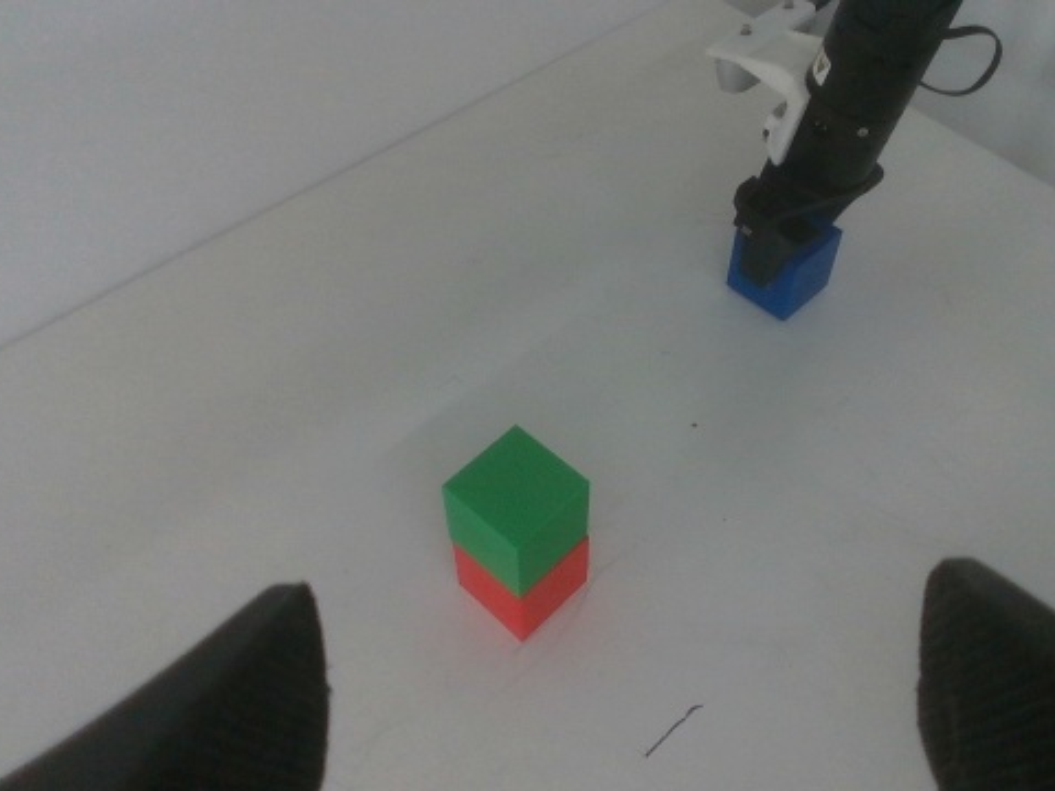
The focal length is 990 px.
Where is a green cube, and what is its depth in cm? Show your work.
Pixel: (515, 495)
Edge pixels: (470, 461), (564, 555)
Size in the image = √((564 − 470)² + (555 − 461)²) = 133 px
Physical size ≈ 6.7 cm
Distance = focal length × physical size ÷ size in the image = 990 × 6.7 ÷ 133 = 49.9 cm
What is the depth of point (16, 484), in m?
0.601
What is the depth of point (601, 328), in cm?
67.9
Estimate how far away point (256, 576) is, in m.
0.562
